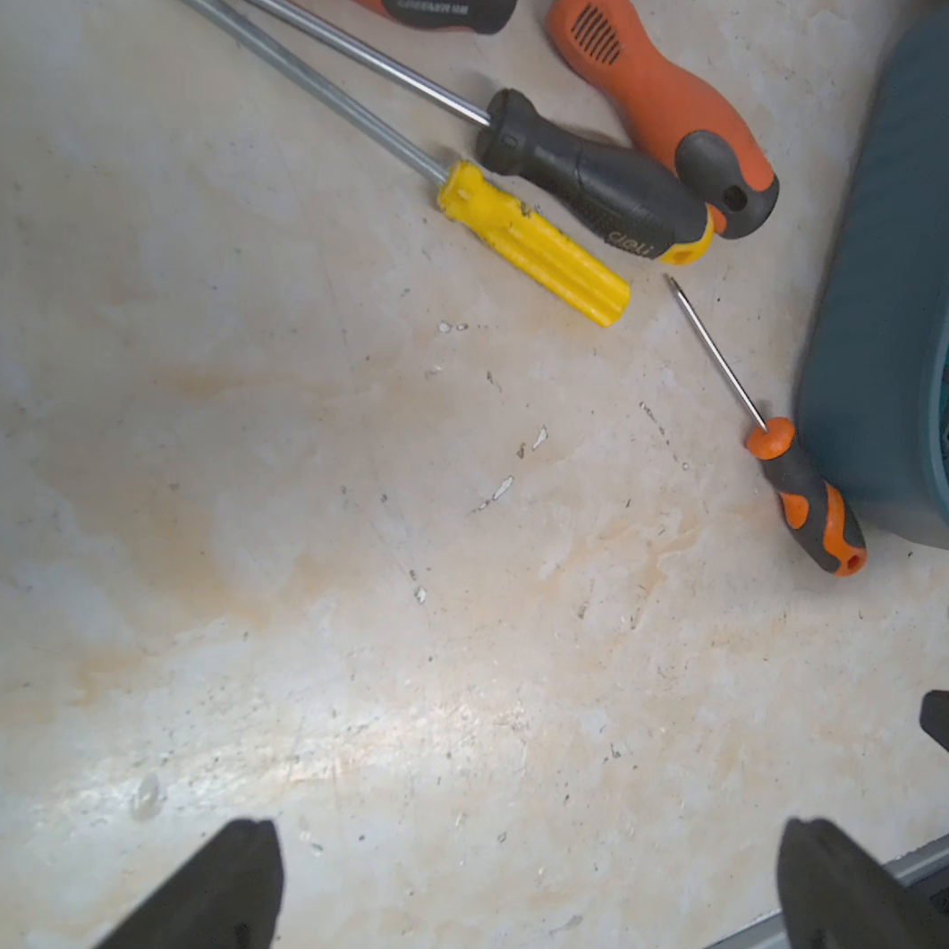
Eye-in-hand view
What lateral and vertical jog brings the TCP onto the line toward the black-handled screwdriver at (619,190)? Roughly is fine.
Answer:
4 cm right, 8 cm up.
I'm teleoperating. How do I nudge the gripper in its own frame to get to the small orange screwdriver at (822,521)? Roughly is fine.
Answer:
13 cm right, 4 cm down, 16 cm forward.
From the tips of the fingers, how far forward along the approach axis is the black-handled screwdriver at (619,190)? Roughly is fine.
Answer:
15 cm.
